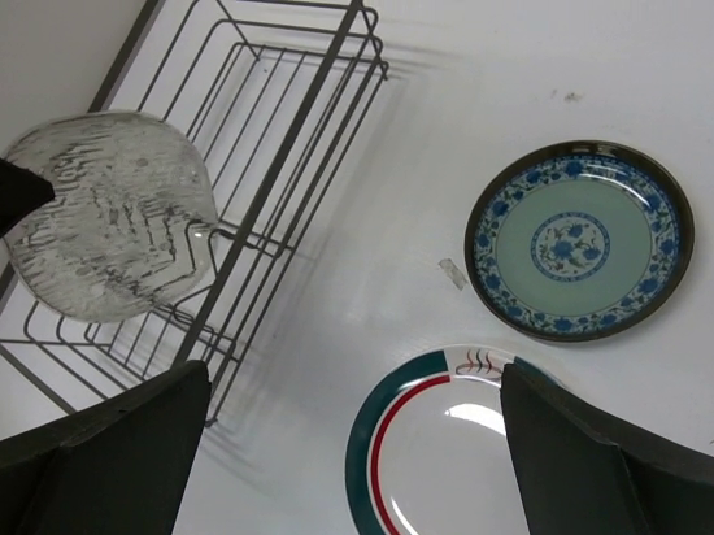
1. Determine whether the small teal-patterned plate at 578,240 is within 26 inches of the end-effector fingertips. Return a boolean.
True
